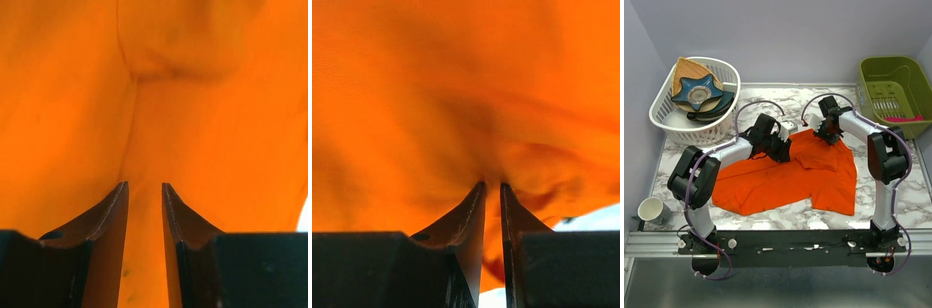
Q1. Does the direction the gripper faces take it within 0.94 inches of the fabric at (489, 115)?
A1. No

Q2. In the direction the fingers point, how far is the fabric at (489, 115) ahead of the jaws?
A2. 0.4 inches more.

